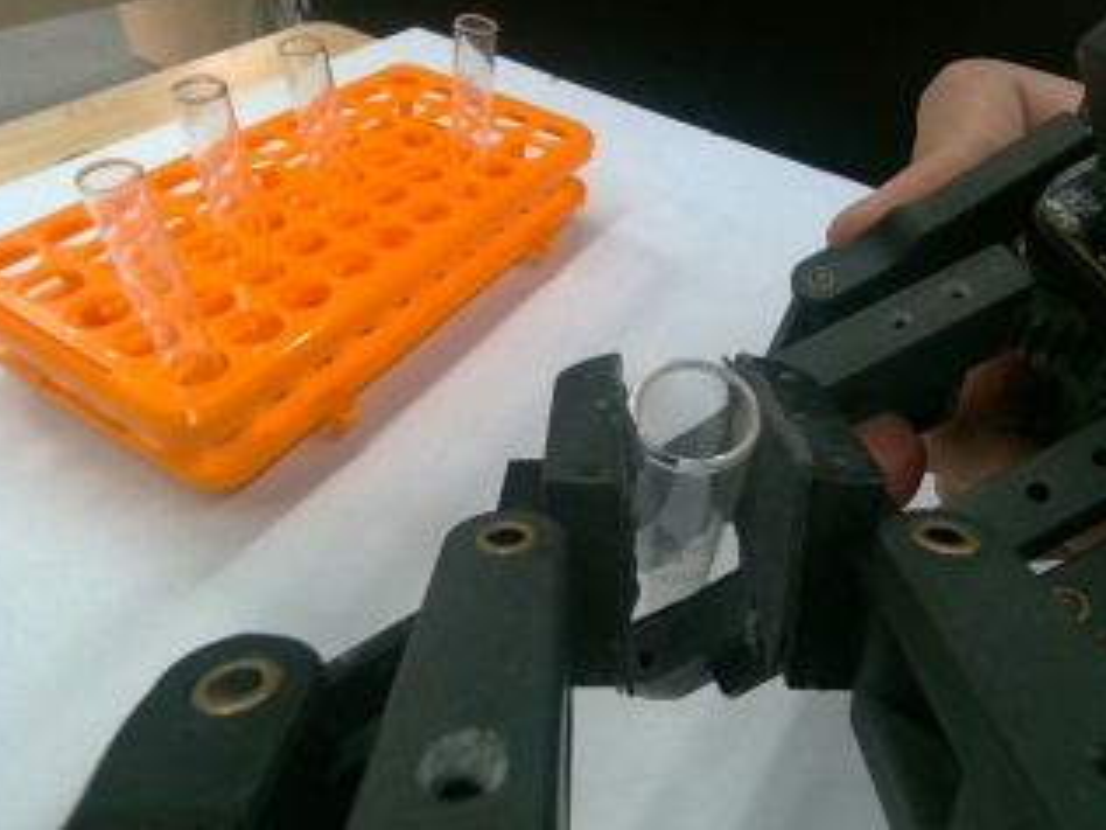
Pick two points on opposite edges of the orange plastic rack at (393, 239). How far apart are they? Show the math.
Real span ~ 24.0 cm
Edge pixels: (48, 392), (589, 153)
Span in pixels = sqrt((589 - 48)**2 + (392 - 153)**2) = 591 px
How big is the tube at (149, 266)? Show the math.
Real span ~ 6.6 cm
Edge pixels: (101, 162), (201, 378)
Span in pixels = sqrt((201 - 101)**2 + (378 - 162)**2) = 238 px
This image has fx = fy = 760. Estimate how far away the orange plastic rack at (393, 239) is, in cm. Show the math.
Depth = focal length * real span / span in pixels = 760 * 24.0 / 591 = 30.9 cm
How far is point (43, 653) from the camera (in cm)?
21.4
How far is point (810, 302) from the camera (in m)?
0.130
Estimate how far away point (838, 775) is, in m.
0.212
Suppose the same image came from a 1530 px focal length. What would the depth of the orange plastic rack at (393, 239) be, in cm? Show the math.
Depth = focal length * real span / span in pixels = 1530 * 24.0 / 591 = 62.1 cm
